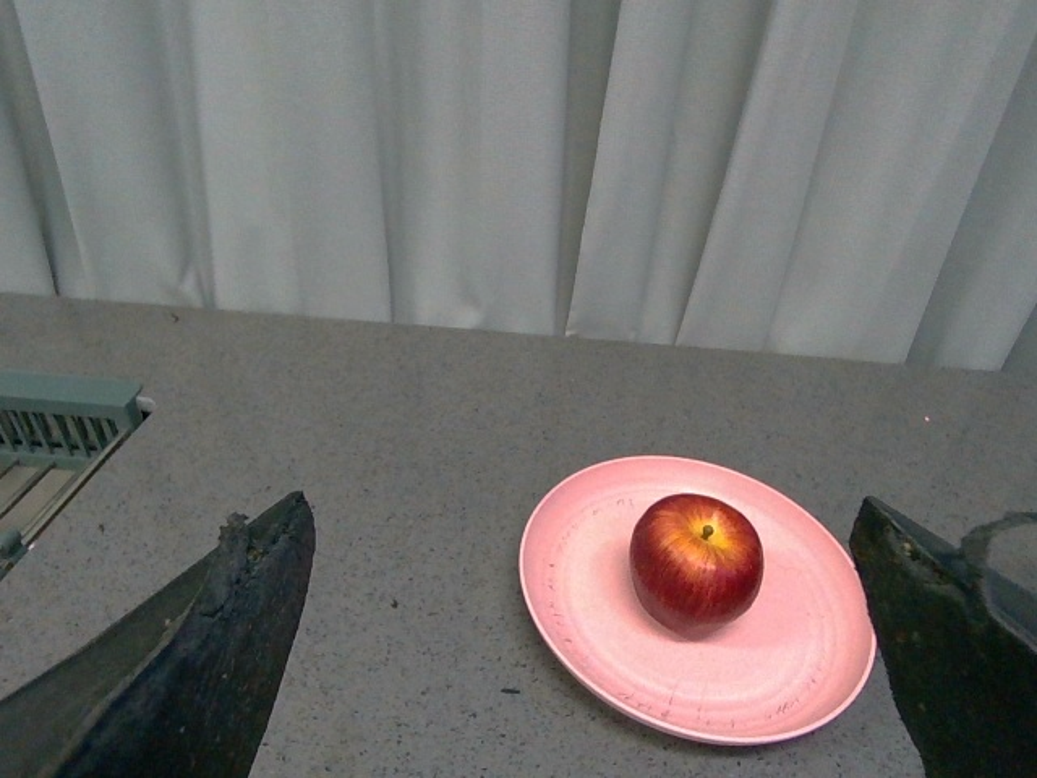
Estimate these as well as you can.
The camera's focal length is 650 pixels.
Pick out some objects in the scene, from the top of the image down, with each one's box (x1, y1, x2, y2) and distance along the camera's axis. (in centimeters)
white curtain: [0, 0, 1037, 370]; 62.8 cm
green plastic crate: [0, 371, 147, 579]; 58.7 cm
pink plate: [520, 457, 875, 746]; 39.6 cm
red apple: [629, 494, 763, 637]; 36.9 cm

